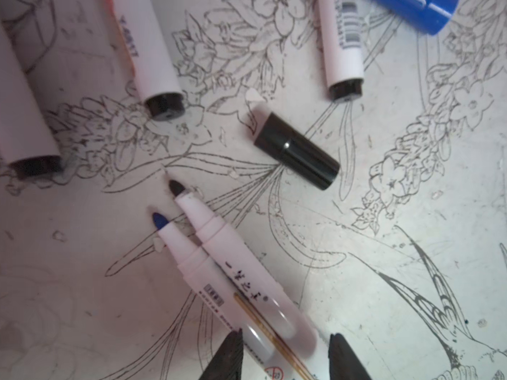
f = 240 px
how far away is the smooth white pen at pixel (206, 281) from the camera in this shot
About 3.7 inches
how far away is the black cap at pixel (281, 140) from the camera in this shot
About 3.6 inches
how far away is the blue cap at pixel (428, 15) from the camera in this shot
About 3.7 inches
Could you work out the distance between the smooth white pen at pixel (206, 281) and the black cap at pixel (281, 140)?
About 2.3 inches
The black cap at pixel (281, 140): how wide?
About 0.5 inches
Check the length of the black cap at pixel (281, 140).
About 1.3 inches
